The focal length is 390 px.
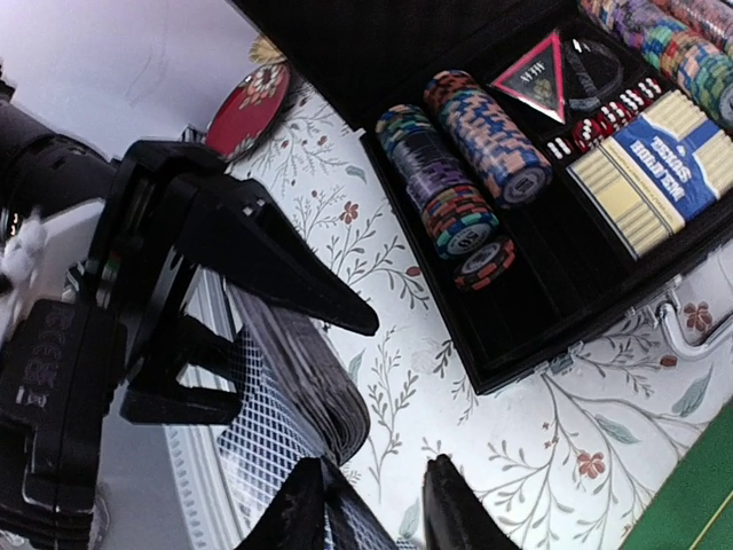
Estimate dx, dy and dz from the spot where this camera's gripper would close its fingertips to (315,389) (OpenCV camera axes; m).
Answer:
(-0.015, -0.022, 0.004)

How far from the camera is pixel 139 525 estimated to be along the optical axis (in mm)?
359

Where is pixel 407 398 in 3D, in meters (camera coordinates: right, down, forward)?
(0.024, 0.078, 0.235)

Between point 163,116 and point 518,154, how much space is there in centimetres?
58.8

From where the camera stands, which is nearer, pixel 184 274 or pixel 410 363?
pixel 184 274

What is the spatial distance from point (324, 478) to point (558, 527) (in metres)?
0.157

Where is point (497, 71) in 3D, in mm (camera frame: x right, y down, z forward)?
(92, -143, 242)

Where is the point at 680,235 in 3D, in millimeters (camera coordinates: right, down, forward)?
(152, -18, 148)

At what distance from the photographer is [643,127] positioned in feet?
0.557

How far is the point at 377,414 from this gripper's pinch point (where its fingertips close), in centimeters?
15.5

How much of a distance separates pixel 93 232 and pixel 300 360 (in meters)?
0.077

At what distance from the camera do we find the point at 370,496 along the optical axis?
0.740 ft

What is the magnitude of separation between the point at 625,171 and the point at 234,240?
0.193 m

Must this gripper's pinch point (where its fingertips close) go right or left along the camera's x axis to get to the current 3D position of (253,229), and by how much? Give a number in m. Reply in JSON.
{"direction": "left", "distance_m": 0.035}

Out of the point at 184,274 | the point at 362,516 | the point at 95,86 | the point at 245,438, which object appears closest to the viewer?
the point at 362,516

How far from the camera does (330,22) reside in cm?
23.4

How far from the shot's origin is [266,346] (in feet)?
0.343

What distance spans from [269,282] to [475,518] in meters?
0.087

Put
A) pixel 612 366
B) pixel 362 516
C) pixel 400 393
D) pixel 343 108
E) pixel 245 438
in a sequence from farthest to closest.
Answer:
pixel 343 108, pixel 400 393, pixel 612 366, pixel 245 438, pixel 362 516

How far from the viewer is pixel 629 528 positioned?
0.138 metres

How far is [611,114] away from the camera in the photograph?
18.9 cm

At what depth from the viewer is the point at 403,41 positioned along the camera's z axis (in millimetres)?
249

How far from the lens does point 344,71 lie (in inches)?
10.06

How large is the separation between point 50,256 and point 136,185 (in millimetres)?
36

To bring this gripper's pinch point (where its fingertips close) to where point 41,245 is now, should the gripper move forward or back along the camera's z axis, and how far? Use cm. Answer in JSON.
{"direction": "back", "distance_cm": 2.7}

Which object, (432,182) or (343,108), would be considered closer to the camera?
(432,182)

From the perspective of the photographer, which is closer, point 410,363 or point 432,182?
point 432,182
